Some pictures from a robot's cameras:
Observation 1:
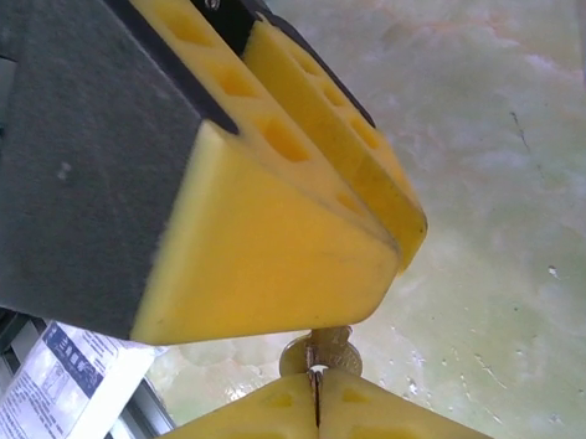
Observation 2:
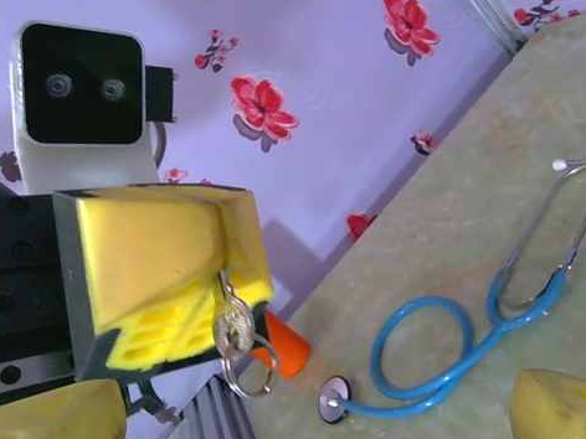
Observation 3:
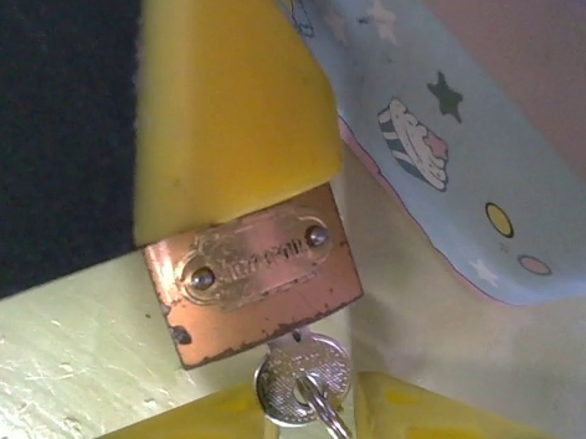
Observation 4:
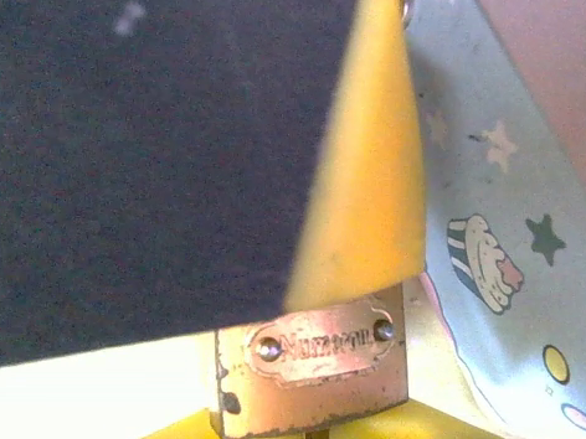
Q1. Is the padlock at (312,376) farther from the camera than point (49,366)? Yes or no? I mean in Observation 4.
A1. no

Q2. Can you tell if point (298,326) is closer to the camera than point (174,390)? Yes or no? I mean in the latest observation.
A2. yes

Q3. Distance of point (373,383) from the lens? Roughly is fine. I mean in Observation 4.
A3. 7 cm

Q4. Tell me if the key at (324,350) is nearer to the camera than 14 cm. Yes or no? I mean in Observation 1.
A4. yes

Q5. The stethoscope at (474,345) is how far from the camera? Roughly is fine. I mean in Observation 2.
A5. 40 cm

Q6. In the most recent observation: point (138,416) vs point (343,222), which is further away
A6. point (138,416)

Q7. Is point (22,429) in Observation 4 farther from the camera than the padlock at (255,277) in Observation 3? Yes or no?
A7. yes

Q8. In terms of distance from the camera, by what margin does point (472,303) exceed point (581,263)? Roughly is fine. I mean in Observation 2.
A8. 6 cm

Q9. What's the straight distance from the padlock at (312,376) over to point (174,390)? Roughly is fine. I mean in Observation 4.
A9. 4 cm

